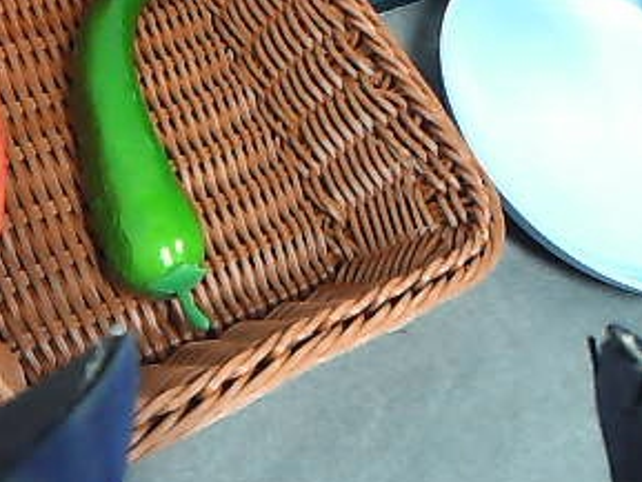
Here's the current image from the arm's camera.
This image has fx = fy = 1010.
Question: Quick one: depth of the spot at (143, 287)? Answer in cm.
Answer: around 32.5 centimeters

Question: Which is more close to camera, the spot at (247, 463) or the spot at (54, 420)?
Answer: the spot at (54, 420)

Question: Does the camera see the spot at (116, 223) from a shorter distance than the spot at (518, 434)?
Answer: yes

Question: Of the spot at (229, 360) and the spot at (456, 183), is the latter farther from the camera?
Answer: yes

